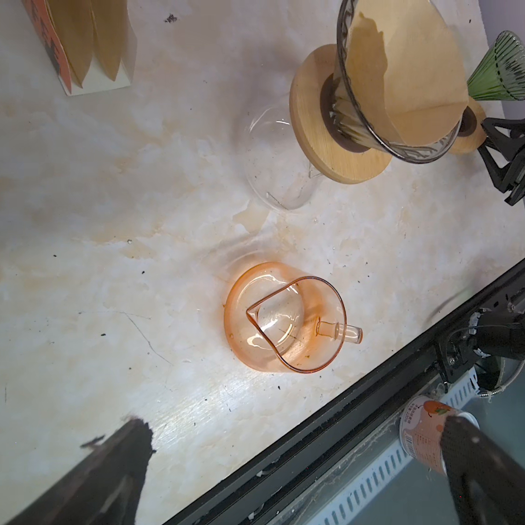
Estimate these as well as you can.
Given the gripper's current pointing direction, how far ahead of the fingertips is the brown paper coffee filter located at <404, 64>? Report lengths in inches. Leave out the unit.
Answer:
7.7
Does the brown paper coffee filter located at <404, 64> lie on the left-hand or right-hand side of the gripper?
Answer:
right
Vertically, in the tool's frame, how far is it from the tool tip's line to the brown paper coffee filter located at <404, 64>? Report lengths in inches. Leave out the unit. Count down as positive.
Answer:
-4.2
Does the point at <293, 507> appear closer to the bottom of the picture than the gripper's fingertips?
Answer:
yes
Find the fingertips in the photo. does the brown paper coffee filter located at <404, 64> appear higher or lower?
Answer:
higher
